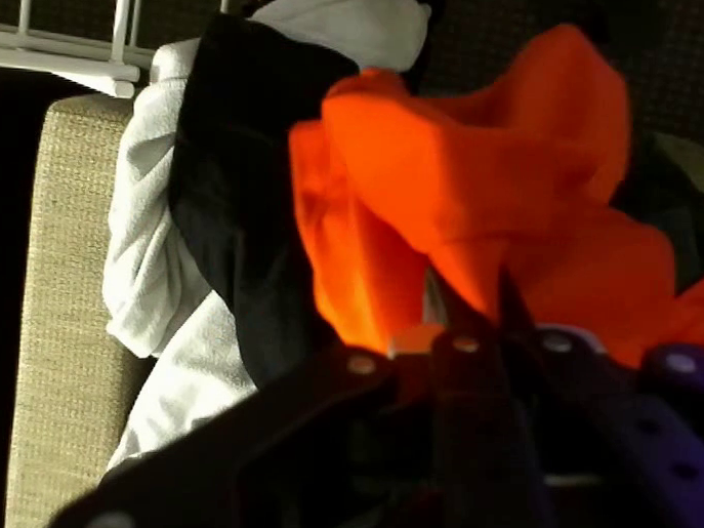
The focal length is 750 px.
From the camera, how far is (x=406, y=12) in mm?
774

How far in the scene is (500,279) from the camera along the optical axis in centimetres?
15.9

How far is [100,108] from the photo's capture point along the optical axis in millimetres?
637

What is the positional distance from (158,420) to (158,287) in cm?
15.4

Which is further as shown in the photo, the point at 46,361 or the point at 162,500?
the point at 46,361

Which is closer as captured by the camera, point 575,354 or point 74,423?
point 575,354

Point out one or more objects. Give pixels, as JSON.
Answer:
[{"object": "cloth", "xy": [494, 156]}]

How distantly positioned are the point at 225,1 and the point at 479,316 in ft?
3.915

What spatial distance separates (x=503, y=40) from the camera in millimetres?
1234

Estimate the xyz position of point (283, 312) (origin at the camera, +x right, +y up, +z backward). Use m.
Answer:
(-0.054, -0.037, -0.586)

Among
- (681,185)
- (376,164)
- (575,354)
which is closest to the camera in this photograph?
(575,354)

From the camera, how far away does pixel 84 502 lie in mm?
91

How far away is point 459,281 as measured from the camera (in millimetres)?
157

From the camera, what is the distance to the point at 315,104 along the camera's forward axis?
620mm

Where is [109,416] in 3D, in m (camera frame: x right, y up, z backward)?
(-0.231, -0.145, -0.714)

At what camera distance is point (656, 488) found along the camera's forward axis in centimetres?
8.8

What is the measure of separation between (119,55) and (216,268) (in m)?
0.197

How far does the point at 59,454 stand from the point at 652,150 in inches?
26.78
